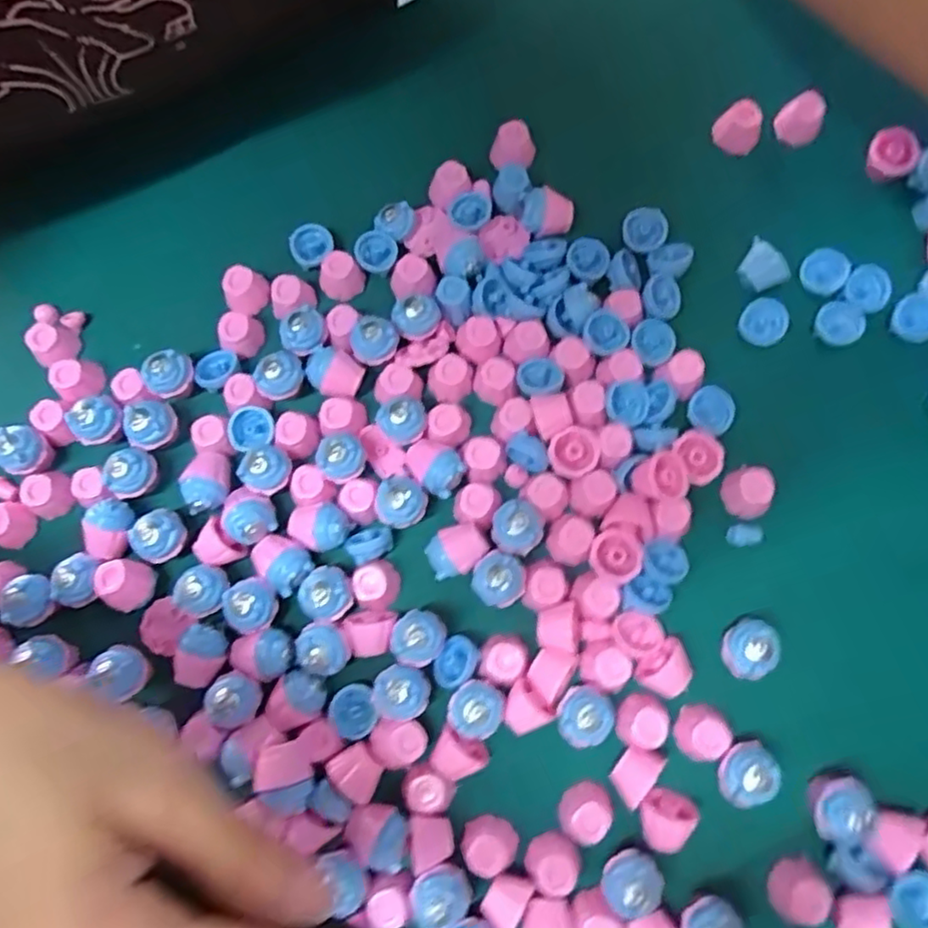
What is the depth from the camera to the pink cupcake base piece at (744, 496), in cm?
27.8
